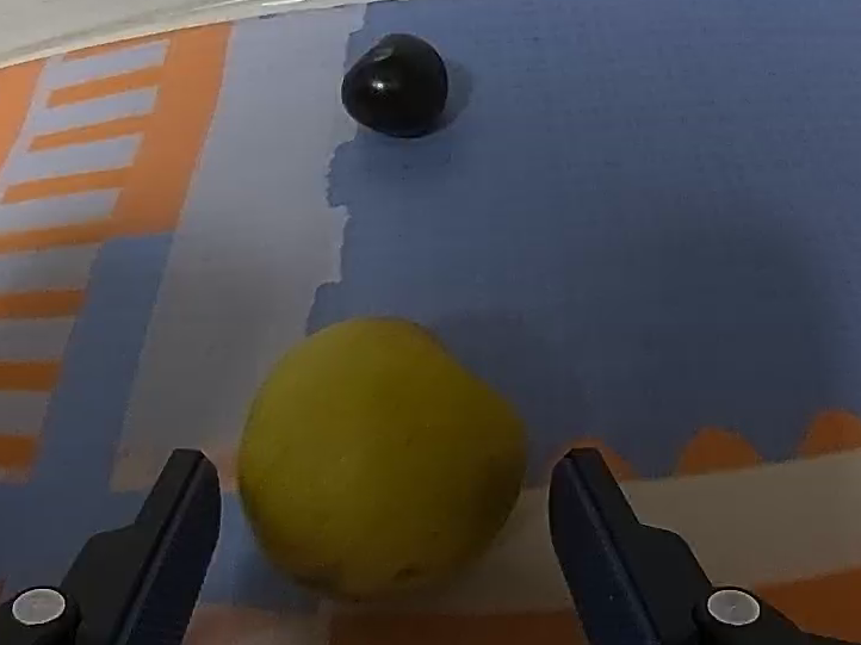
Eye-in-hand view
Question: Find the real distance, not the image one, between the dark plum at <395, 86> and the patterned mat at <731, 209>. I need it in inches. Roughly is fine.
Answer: Around 4 inches, point to point.

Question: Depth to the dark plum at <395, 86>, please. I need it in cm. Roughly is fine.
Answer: It's about 20 centimetres away.

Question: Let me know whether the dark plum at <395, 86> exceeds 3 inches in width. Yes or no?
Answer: no

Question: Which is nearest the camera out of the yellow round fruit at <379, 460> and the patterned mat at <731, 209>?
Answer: The yellow round fruit is nearer the lens.

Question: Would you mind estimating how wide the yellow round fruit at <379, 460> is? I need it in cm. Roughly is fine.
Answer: About 5 centimetres, judging by the image.

